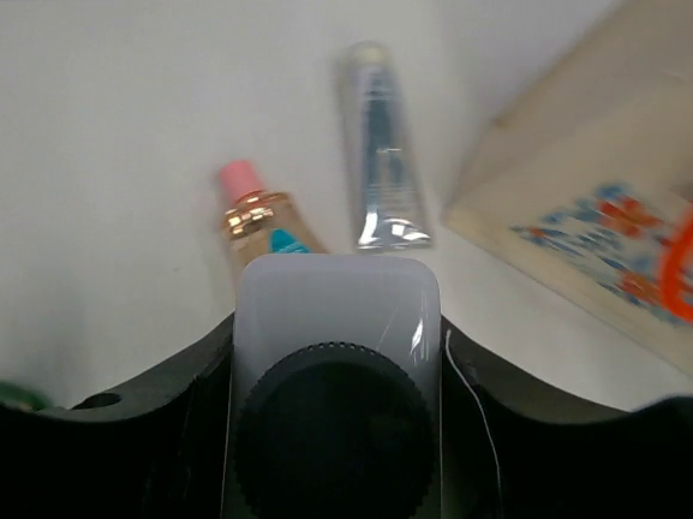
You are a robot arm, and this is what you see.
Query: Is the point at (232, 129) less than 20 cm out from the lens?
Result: No.
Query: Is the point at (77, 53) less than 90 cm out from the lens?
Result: Yes.
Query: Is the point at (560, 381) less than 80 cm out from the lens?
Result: Yes.
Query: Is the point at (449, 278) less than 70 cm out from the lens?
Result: Yes.
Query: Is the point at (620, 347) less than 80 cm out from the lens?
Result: Yes.
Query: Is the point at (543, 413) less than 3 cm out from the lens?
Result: No.
